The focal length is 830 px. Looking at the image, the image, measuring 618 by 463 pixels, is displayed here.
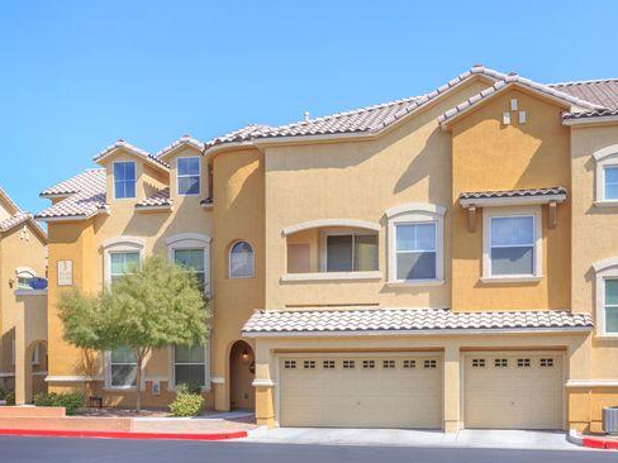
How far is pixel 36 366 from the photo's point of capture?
34638 mm

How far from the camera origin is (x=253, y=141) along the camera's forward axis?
25.3m

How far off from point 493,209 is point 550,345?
13.3 ft

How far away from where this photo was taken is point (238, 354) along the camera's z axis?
28.1m

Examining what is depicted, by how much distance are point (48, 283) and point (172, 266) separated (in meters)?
5.59

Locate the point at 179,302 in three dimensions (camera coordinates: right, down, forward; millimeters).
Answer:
(-4043, 2230, 25943)

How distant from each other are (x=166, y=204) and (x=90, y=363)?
620cm

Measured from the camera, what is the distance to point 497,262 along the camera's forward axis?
75.7 ft

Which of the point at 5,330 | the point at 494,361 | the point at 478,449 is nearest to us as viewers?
the point at 478,449

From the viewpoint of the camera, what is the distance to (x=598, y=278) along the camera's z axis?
2209 cm

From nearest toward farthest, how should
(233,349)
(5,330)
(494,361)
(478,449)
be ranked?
(478,449), (494,361), (233,349), (5,330)

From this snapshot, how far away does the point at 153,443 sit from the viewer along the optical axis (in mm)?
20967

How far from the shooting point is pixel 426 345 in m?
22.7

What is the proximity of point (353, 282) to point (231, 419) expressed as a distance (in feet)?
18.3

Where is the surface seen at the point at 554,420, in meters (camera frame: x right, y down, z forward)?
(6.65, 5.14, 22.30)

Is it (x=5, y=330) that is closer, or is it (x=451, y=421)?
(x=451, y=421)

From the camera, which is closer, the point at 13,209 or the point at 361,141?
the point at 361,141

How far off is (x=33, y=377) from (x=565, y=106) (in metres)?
23.5

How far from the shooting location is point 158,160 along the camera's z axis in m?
29.4

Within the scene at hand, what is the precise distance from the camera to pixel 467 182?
23351mm

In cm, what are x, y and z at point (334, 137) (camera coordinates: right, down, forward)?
(77, -281, 2462)

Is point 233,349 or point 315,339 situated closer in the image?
point 315,339

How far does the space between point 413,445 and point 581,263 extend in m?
6.85
